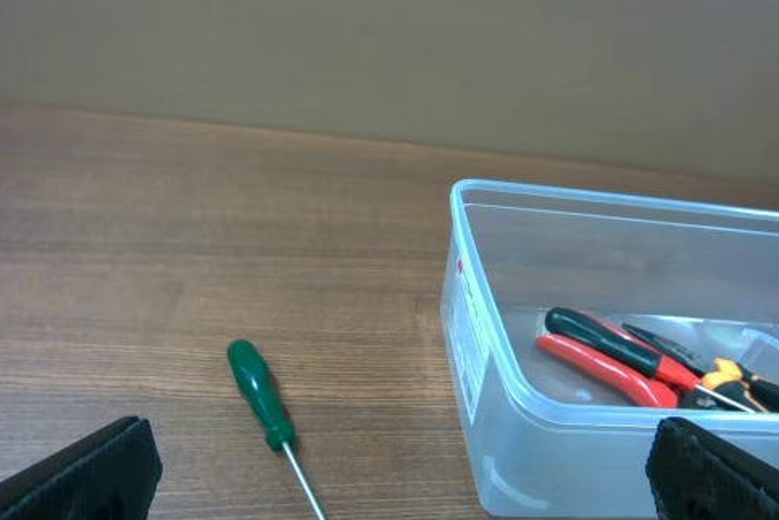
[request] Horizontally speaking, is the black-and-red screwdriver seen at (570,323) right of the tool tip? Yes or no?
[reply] Yes
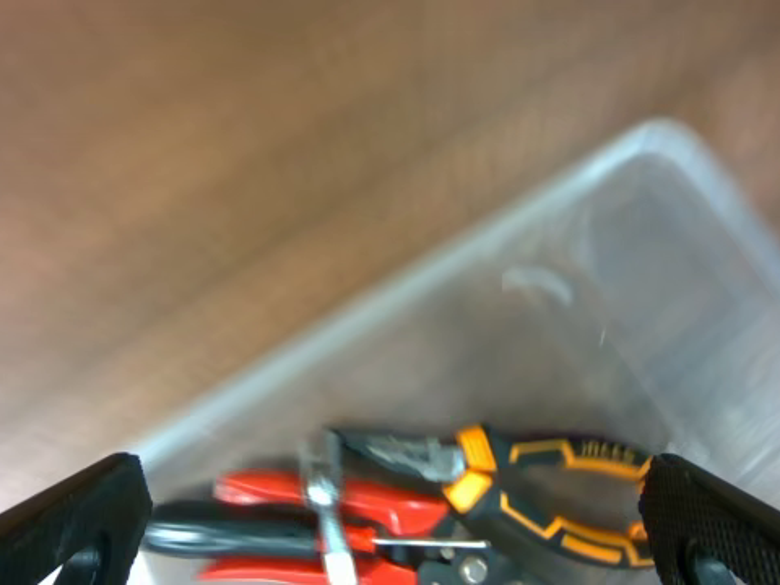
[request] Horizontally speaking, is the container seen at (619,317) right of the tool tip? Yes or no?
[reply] Yes
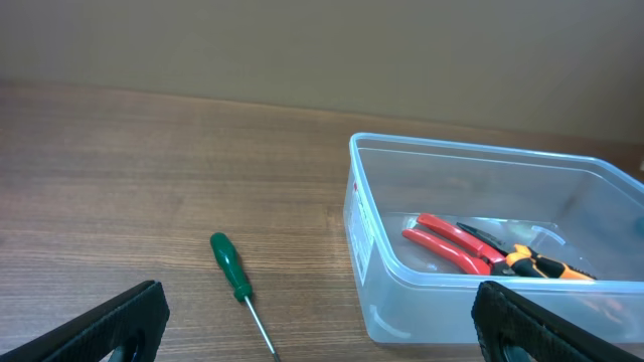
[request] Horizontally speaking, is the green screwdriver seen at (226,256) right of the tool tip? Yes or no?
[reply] No
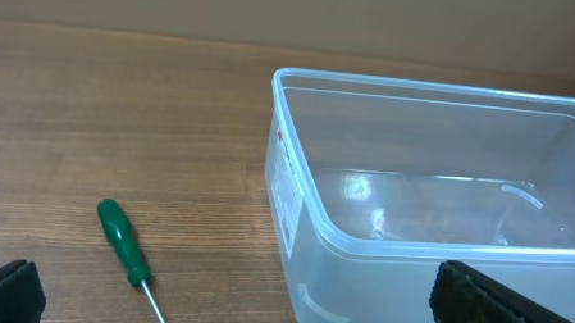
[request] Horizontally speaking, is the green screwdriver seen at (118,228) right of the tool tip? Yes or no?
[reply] No
